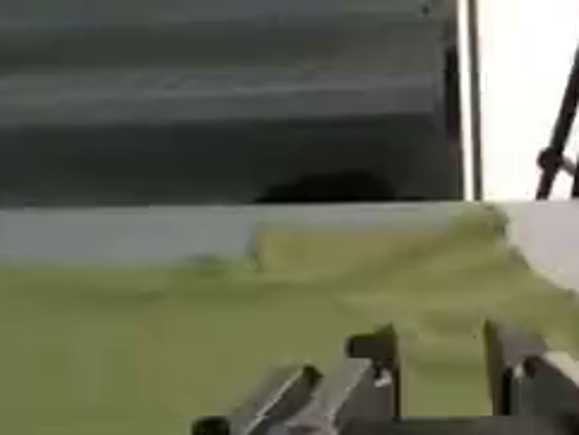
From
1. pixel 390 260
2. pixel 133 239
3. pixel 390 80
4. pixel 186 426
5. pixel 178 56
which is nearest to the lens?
pixel 186 426

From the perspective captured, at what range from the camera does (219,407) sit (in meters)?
0.347

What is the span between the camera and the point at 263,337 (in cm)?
39.1

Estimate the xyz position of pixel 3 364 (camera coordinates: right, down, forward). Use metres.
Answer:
(-0.131, 0.068, 0.404)

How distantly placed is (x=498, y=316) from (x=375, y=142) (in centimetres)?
99.6

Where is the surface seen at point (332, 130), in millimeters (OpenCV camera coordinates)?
(77, -148, 1363)

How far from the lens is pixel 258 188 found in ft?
4.687

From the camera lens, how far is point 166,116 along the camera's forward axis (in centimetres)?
105.3

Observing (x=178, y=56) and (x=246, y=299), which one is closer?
(x=246, y=299)

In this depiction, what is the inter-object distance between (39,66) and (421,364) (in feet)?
3.464

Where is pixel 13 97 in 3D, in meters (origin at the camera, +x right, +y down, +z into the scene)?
(-0.364, -0.163, 1.139)

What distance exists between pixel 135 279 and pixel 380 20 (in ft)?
3.027

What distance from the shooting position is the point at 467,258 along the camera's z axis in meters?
0.429

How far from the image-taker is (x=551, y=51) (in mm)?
1277

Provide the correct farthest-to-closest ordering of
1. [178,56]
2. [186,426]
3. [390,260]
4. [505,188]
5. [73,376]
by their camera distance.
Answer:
1. [505,188]
2. [178,56]
3. [390,260]
4. [73,376]
5. [186,426]

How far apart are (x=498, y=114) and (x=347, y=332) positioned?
1.029 m

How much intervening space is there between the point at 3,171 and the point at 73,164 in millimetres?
138

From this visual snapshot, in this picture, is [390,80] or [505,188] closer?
[390,80]

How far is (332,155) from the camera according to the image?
54.21 inches

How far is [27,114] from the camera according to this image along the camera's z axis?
1099mm

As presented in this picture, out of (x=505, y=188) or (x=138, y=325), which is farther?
(x=505, y=188)

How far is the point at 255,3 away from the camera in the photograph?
1336 millimetres

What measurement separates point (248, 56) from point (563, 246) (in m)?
0.807
